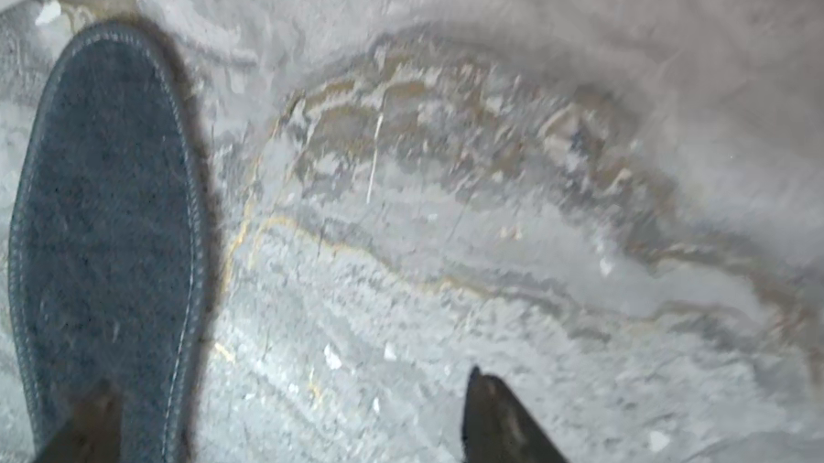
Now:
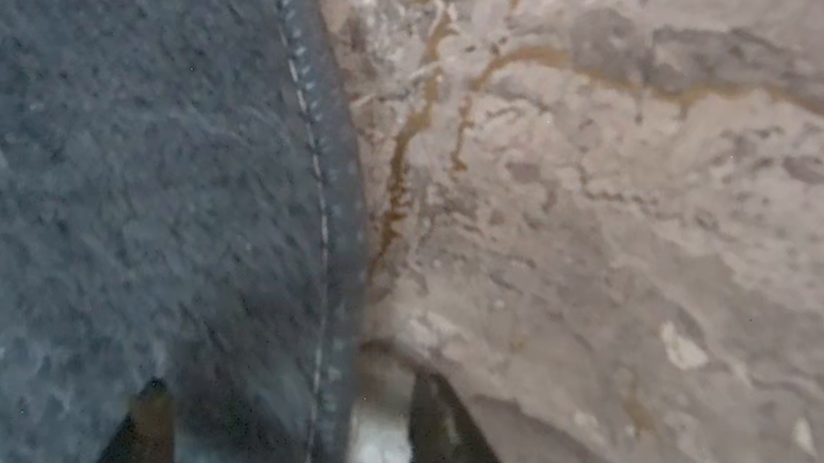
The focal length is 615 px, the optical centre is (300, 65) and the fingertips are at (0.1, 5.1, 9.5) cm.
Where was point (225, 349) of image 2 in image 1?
[144, 328]
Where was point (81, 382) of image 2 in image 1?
[80, 336]
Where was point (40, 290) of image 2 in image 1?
[70, 289]
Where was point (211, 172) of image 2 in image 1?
[150, 247]
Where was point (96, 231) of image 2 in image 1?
[99, 265]
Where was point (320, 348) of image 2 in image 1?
[184, 332]
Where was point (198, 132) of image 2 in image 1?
[148, 228]
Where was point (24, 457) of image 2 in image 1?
[46, 369]
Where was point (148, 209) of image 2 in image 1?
[123, 259]
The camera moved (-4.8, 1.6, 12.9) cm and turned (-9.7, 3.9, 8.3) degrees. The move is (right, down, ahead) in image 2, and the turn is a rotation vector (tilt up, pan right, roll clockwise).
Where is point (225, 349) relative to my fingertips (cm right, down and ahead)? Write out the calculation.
Match in image 1: (144, 328)
Lens distortion: small, but non-square pixels can throw off triangulation
Estimated depth ≈ 9.6 cm
Right of the camera ≈ -1.2 cm
Down from the camera ≈ 4.1 cm
From the fingertips = (right, down, depth) - fingertips = (-1.2, 4.1, 9.6) - (0.1, 5.1, 9.5) = (-1.3, -1.0, 0.1) cm
Is that point where the fingertips would close? yes
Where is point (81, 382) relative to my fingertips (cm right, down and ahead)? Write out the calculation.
Match in image 1: (80, 336)
Lens distortion: small, but non-square pixels can throw off triangulation
Estimated depth ≈ 10.4 cm
Right of the camera ≈ -3.7 cm
Down from the camera ≈ 5.0 cm
From the fingertips = (right, down, depth) - fingertips = (-3.7, 5.0, 10.4) - (0.1, 5.1, 9.5) = (-3.8, -0.1, 0.9) cm
Is that point where the fingertips would close? maybe
